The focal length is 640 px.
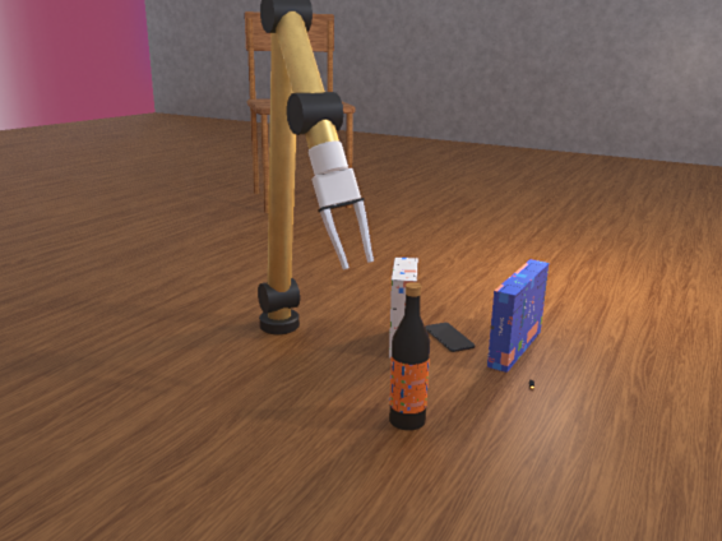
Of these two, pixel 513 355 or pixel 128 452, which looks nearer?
pixel 128 452

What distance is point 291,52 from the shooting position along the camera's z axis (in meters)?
1.313

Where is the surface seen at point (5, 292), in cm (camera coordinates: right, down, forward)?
(-107.5, 6.7, 193.6)

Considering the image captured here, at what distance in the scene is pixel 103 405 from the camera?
4.469 feet

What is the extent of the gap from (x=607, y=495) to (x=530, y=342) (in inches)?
22.75

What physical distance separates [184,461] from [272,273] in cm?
58.4

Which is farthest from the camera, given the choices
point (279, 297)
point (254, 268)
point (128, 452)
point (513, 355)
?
point (254, 268)

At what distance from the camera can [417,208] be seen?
2966mm

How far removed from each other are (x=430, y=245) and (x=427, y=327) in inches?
29.79

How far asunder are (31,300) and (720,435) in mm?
1820

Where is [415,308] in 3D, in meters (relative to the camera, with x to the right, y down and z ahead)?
(0.104, 0.072, 1.220)

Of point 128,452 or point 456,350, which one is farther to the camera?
point 456,350

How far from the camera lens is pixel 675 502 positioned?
3.602 feet

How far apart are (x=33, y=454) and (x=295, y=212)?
5.911 ft

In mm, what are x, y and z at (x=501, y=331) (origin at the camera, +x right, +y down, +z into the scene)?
(332, 142, 1491)

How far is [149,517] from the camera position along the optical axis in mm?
1049

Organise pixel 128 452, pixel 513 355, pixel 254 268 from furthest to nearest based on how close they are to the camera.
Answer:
1. pixel 254 268
2. pixel 513 355
3. pixel 128 452

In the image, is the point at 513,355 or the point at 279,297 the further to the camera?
the point at 279,297

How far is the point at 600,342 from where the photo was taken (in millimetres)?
1675

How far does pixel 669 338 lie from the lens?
170.2 cm

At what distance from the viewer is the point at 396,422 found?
1.293 meters

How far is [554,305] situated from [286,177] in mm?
909

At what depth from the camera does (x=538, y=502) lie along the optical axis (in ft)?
3.589
